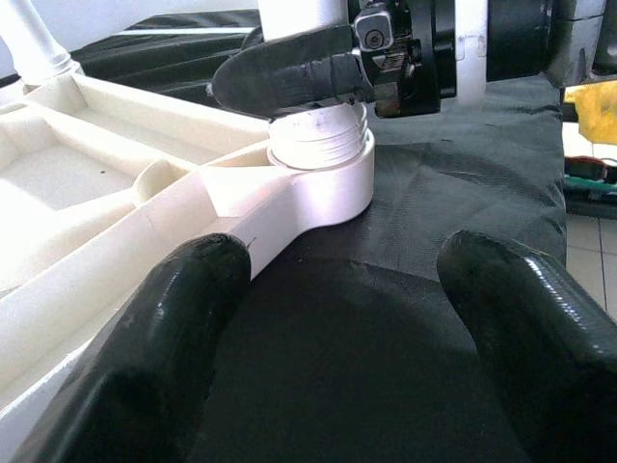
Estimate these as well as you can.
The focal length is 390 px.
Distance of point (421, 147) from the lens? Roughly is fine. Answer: About 27 cm
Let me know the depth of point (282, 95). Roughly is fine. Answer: About 15 cm
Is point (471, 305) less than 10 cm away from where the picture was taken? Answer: Yes
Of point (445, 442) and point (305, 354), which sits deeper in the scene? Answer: Point (305, 354)
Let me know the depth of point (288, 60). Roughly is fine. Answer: About 14 cm
